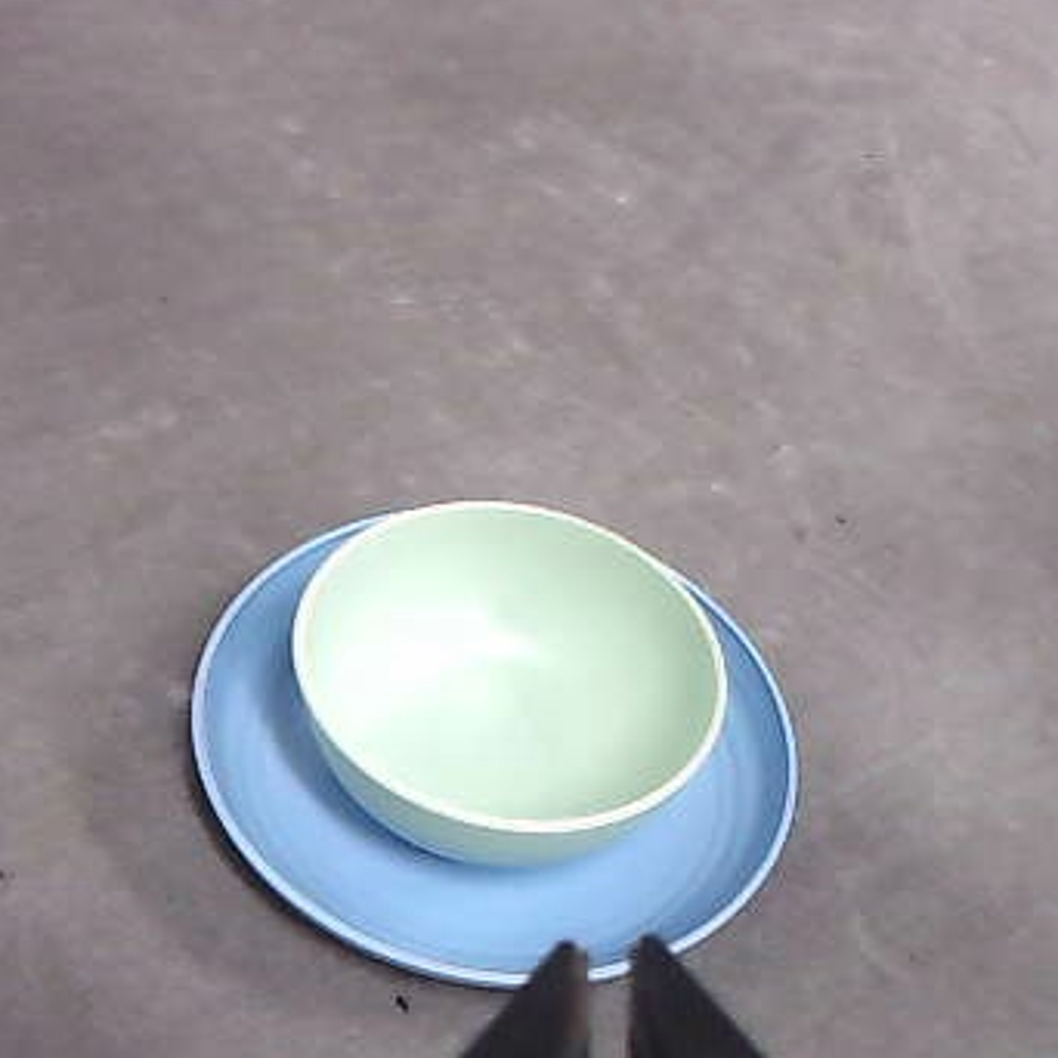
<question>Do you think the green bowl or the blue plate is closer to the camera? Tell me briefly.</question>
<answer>The blue plate is the nearer one.</answer>
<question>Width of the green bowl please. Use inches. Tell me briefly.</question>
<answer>5.4 inches wide.</answer>
